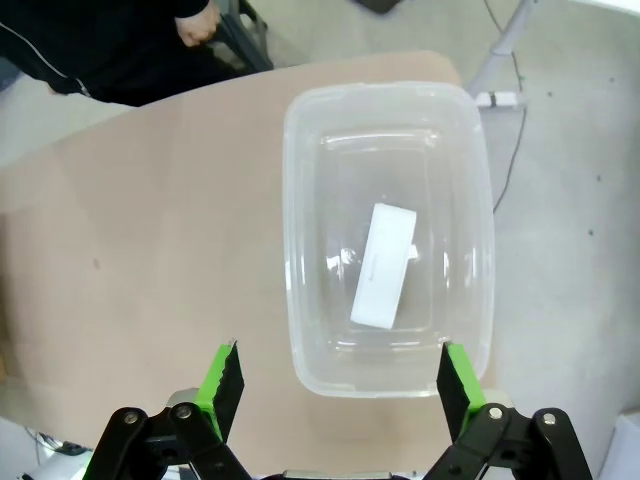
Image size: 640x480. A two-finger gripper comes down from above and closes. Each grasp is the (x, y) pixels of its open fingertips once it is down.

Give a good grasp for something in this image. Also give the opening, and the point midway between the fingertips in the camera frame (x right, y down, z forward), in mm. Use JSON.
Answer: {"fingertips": [[354, 259], [411, 271]], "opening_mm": 68, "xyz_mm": [72, 20, 411]}

